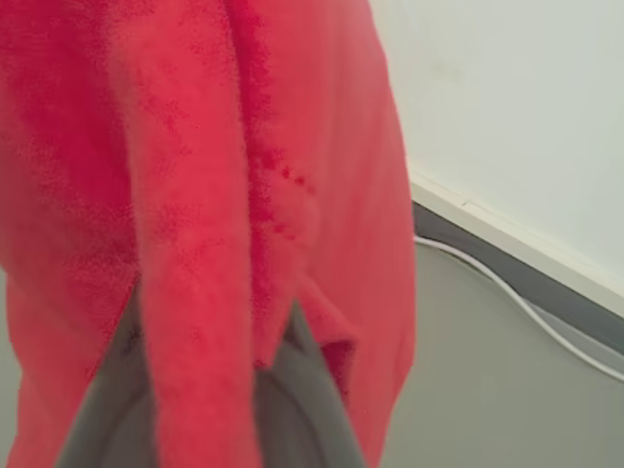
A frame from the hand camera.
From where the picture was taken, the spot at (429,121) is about 774 millimetres away.
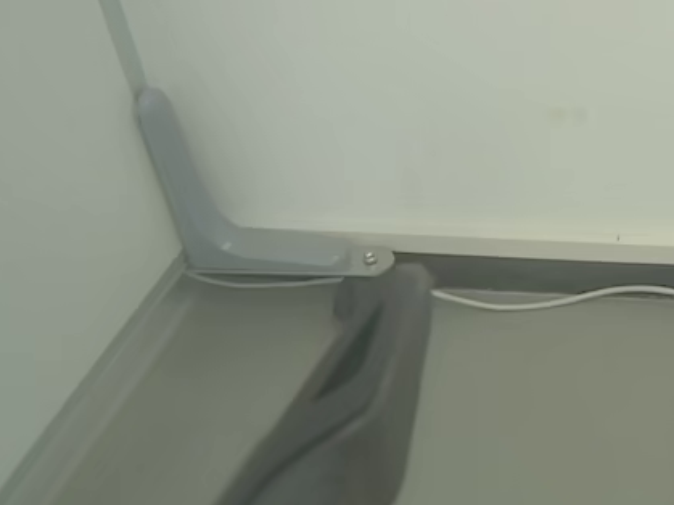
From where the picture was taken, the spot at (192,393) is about 820 millimetres away.
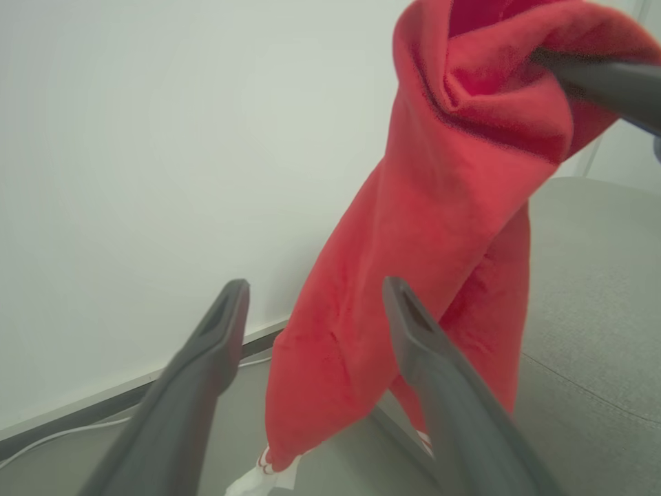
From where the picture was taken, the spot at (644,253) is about 542 millimetres away.
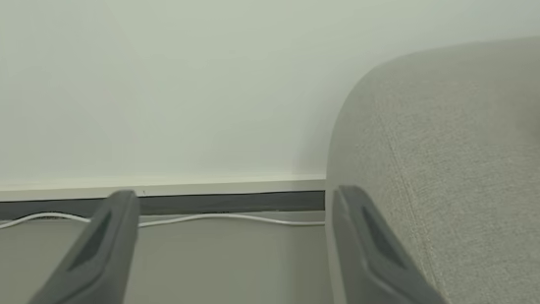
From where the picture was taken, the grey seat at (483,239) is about 287 millimetres away.
